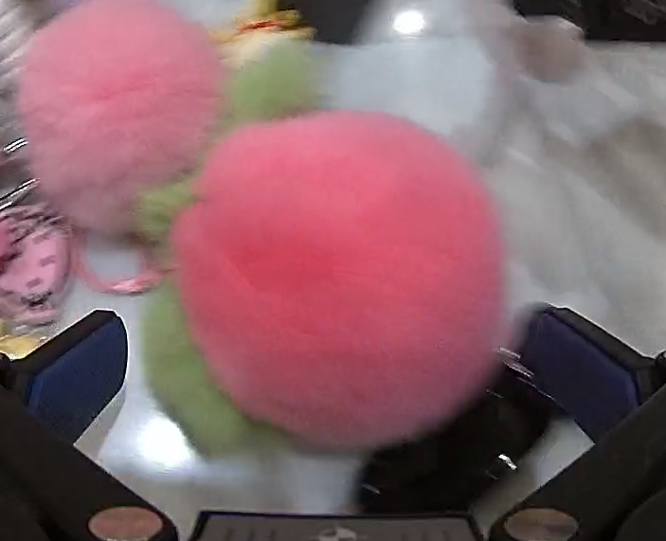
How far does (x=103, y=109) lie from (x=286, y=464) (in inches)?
3.92

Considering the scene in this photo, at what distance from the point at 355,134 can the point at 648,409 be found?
8.5 cm

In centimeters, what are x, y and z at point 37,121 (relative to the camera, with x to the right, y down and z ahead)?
(-7.2, -3.4, 15.7)

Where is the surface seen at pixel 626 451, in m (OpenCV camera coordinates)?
(0.034, 0.022, 0.075)

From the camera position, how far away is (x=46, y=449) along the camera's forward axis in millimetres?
77

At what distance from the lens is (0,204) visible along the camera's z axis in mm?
171

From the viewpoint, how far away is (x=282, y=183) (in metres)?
0.142

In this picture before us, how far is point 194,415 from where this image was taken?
0.163 metres

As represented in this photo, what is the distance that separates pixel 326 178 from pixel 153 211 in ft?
0.157

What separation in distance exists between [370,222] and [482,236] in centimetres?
2.4

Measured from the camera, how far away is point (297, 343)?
0.139 metres

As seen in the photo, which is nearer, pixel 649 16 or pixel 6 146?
pixel 649 16

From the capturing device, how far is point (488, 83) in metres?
0.235

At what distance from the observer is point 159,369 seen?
16.3 centimetres

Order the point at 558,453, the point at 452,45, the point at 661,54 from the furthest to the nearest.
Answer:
the point at 661,54
the point at 452,45
the point at 558,453

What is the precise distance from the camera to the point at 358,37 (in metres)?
0.227

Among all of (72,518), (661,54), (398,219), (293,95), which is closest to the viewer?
(72,518)

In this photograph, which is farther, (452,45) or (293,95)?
(452,45)

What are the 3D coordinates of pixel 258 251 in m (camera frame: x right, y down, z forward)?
(-0.015, -0.004, 0.141)

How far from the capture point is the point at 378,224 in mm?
136

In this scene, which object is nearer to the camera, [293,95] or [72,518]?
[72,518]

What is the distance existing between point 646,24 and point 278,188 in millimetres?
96

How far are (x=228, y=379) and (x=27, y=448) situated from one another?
7.5 centimetres
